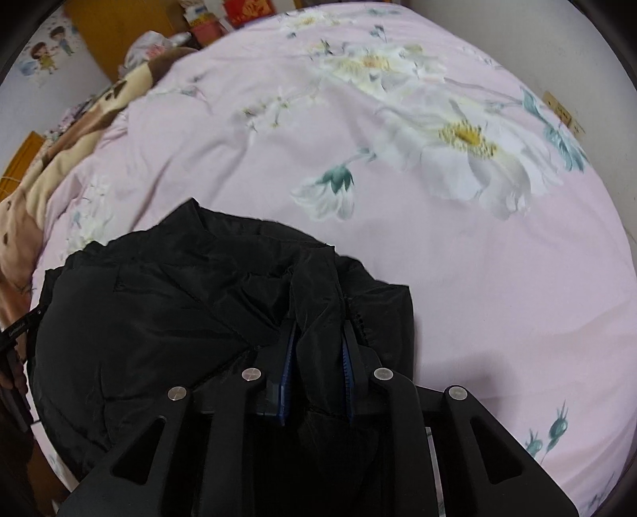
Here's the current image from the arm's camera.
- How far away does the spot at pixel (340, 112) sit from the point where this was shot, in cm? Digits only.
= 22.6
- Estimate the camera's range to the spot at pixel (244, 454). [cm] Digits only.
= 4.3
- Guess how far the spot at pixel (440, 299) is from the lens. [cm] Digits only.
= 15.1
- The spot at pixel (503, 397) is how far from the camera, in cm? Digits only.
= 11.0
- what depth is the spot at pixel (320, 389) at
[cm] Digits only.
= 8.9
